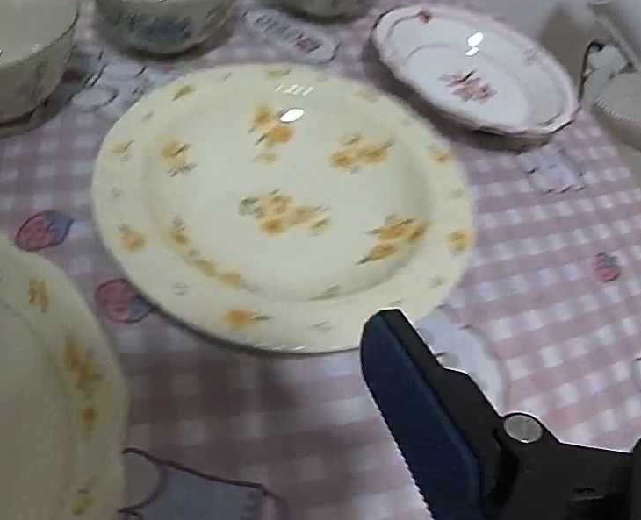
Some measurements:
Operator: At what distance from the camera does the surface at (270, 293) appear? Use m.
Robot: 0.258 m
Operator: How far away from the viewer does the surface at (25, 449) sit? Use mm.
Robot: 190 mm
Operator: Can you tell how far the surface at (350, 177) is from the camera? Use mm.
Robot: 323 mm
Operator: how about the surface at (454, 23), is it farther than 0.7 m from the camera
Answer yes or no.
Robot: No
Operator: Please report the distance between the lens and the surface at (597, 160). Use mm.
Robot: 399 mm
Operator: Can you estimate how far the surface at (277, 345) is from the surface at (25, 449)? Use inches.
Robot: 4.4 in
